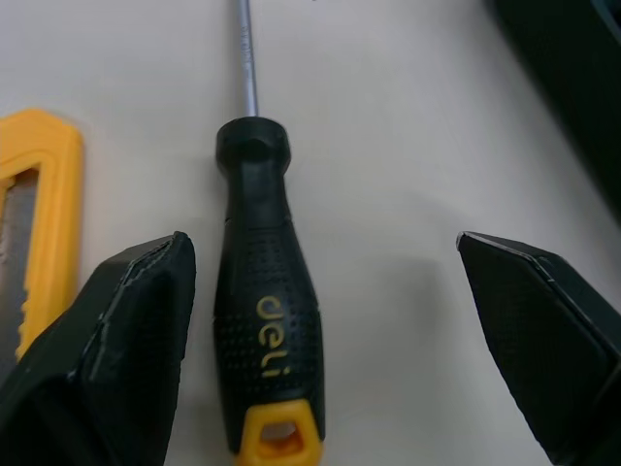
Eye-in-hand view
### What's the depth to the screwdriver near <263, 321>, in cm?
7.9cm

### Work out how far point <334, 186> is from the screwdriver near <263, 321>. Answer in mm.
49mm

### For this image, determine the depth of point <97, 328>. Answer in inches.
2.2in

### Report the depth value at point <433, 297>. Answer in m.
0.101m

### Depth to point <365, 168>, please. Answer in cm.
11.6cm

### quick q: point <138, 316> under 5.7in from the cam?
yes

